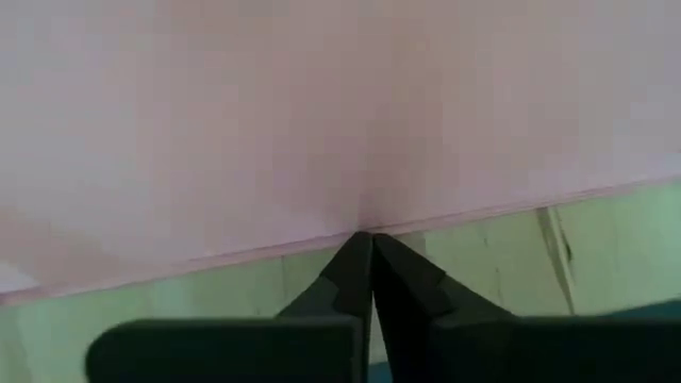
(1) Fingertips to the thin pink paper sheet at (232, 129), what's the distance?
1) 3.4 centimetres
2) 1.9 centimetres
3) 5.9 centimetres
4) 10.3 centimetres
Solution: 3) 5.9 centimetres
